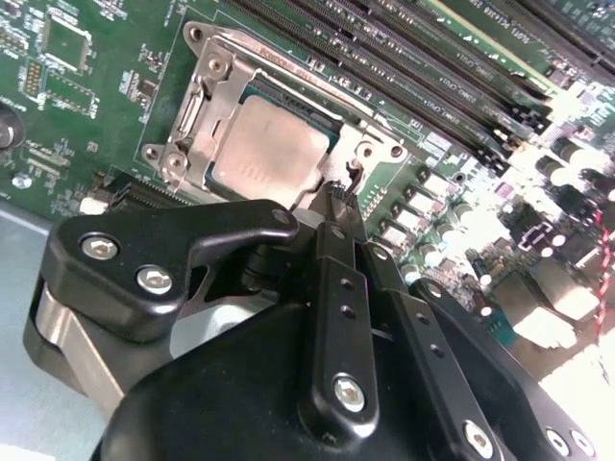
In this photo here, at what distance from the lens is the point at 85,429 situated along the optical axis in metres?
0.14

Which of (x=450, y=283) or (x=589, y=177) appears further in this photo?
(x=450, y=283)

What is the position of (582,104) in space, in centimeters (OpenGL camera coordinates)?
(11.2, 5.0, -15.2)

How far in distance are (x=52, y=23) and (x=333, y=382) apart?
0.558 feet

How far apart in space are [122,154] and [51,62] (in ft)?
0.14

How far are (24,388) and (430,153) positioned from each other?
0.18 meters

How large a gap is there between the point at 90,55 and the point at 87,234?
0.377 ft

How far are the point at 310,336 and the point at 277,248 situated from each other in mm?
43

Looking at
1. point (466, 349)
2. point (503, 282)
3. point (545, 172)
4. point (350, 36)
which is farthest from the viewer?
point (503, 282)

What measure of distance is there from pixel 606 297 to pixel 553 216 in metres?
0.04

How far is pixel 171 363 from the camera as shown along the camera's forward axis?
0.07m

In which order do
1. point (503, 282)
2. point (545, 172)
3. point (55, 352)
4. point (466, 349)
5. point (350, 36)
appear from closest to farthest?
1. point (55, 352)
2. point (466, 349)
3. point (350, 36)
4. point (545, 172)
5. point (503, 282)

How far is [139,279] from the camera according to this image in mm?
71

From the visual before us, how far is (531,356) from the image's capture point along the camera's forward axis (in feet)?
0.63

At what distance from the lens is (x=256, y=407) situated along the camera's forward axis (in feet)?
0.20

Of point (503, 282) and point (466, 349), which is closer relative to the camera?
point (466, 349)

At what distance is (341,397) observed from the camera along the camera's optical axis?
0.06m

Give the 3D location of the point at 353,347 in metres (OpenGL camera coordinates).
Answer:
(0.009, -0.024, -0.075)

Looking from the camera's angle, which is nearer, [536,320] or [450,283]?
[536,320]

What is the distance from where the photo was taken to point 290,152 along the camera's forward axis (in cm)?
16.0

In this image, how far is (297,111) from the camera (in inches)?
6.18

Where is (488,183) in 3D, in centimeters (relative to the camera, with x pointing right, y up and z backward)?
(8.3, 2.0, -17.2)

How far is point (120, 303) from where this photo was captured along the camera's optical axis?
0.07 meters
